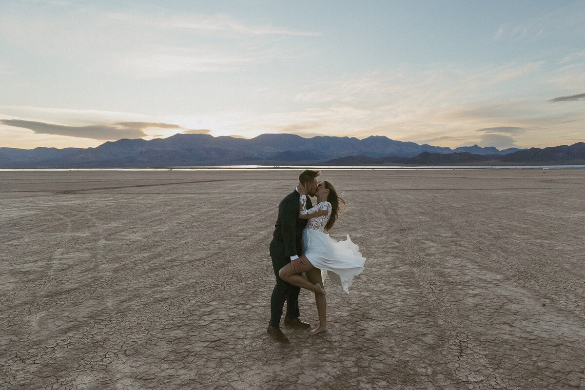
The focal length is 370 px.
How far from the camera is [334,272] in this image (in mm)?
4148

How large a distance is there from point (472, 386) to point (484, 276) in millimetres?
3505

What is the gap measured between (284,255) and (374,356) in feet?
4.56

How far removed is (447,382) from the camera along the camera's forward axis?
3.32m

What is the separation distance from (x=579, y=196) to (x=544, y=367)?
20242 mm

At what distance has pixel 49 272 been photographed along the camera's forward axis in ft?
22.0

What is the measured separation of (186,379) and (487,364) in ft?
9.49

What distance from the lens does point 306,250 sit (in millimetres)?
4102

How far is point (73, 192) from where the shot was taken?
24.2 m

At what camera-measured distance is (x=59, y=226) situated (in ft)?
37.1

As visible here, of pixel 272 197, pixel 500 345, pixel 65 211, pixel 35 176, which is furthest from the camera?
pixel 35 176

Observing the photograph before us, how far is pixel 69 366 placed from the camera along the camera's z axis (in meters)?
3.62

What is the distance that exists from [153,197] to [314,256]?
706 inches

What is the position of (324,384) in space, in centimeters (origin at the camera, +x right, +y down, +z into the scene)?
(29, 169, 330)

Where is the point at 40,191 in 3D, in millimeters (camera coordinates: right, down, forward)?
(-16990, -213, 24828)

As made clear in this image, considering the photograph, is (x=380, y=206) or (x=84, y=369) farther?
(x=380, y=206)

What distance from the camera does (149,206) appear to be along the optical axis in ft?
53.0

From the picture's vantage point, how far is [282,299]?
13.9 feet

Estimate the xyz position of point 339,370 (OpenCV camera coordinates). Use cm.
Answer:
(45, 167, 352)

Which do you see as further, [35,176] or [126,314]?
[35,176]

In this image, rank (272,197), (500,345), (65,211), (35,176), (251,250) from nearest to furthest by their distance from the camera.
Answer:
(500,345) → (251,250) → (65,211) → (272,197) → (35,176)

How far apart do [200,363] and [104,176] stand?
193 ft

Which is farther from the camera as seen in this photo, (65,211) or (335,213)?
(65,211)
